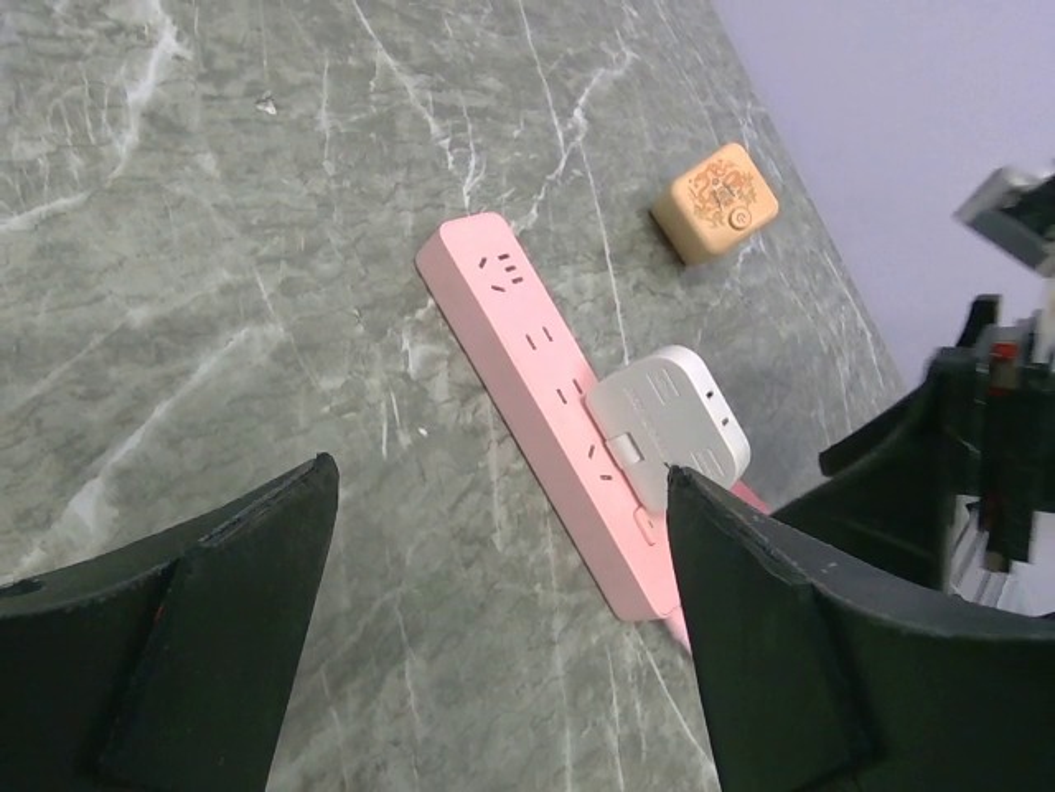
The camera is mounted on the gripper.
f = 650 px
Ignoring the half of the frame that the tan cube at (712, 202) is missing from, which half remains to look at, right or left?
Right

Which of the white adapter at (668, 411) or the tan cube at (712, 202) would a ball rolled straight from the camera at constant speed take longer to hit, if aimed at each in turn?
The tan cube

